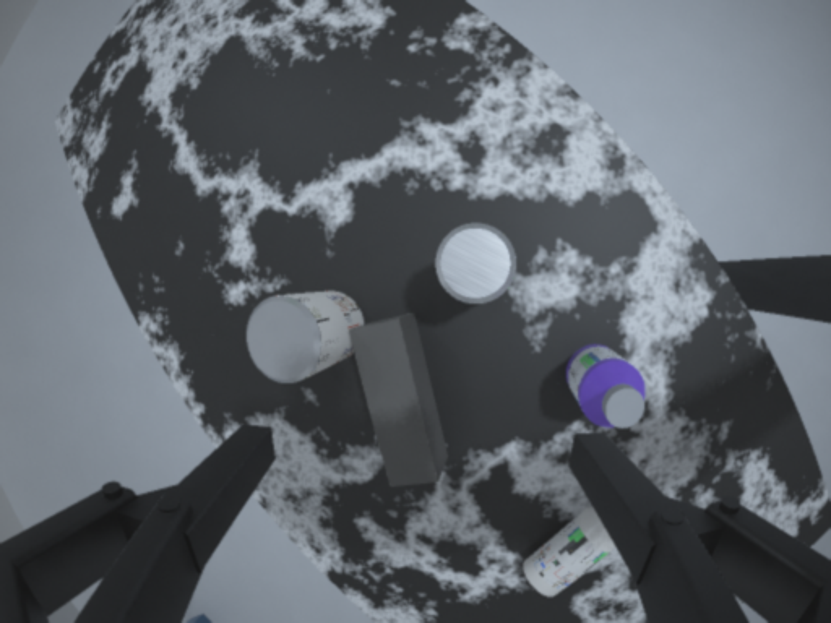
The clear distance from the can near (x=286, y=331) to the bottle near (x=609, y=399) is 20.8 centimetres.
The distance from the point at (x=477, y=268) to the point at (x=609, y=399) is 13.3 centimetres.
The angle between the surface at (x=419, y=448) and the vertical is 89°.
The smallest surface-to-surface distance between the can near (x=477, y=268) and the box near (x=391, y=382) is 5.7 centimetres.
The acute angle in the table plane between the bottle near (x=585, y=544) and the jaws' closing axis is 53°.
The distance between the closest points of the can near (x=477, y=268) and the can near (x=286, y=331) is 10.7 centimetres.
